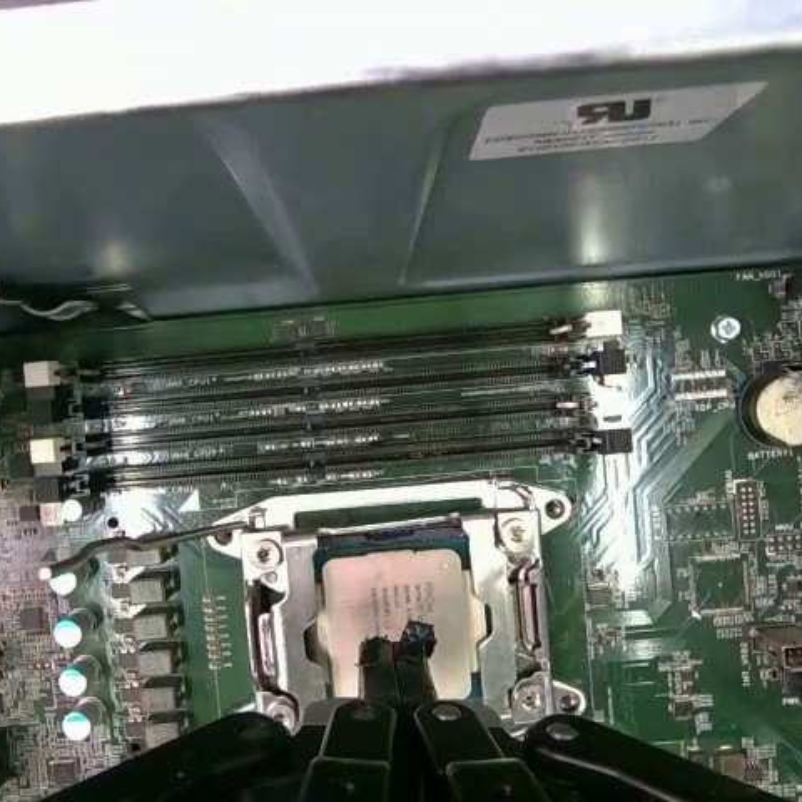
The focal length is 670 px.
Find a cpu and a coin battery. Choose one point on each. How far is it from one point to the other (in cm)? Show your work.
Cpu: pixel (380, 588), depth ≈ 18.2 cm
Coin battery: pixel (787, 406), depth ≈ 18.1 cm
Gap in the image plane ≈ 12.3 cm
Depth gap = 18.2 − 18.1 = 0.1 cm
Straight-line distance = √(gap in the image plane² + depth gap²) = √(12.3² + 0.1²) = 12.3 cm
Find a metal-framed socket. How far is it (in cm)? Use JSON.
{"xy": [274, 610], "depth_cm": 18.1}
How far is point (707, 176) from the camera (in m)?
0.104
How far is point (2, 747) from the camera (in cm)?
19.2
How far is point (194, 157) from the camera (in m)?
0.082
